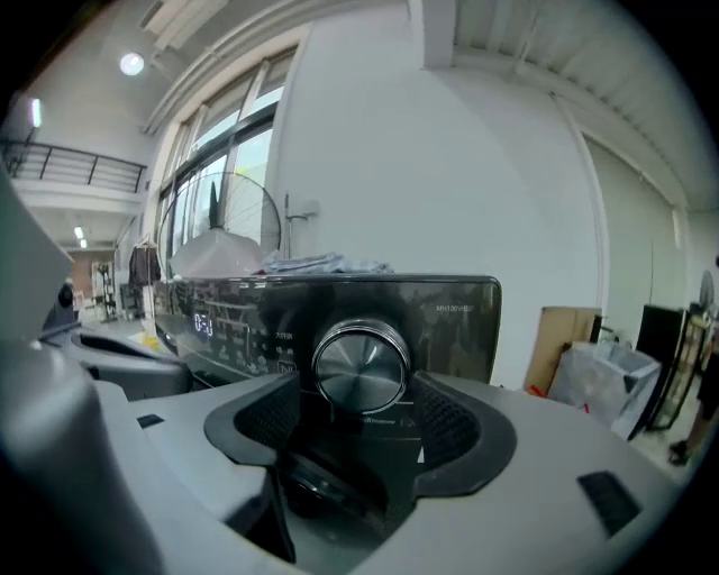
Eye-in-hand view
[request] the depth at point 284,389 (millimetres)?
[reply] It's 74 mm away.
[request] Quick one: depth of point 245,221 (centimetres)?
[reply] Approximately 92.0 cm.
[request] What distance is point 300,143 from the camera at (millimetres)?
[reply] 868 mm, roughly.
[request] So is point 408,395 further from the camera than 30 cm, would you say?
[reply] Nope
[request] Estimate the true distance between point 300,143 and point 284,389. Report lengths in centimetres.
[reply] The distance is about 130.1 cm.
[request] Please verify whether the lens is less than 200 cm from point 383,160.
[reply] Yep
